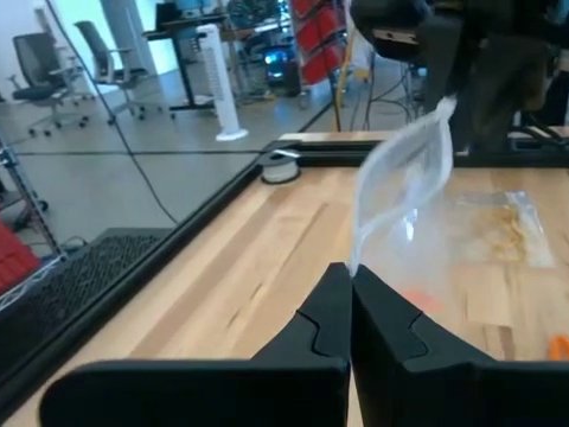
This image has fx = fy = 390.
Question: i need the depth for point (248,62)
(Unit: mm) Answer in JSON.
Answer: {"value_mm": 4627}

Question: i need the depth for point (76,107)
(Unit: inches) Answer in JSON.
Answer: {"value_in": 198.9}

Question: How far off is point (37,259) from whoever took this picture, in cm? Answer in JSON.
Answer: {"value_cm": 116.3}

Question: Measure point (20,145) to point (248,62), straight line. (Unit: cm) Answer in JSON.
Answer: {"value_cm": 281.9}

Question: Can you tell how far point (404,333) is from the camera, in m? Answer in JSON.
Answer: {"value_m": 0.065}

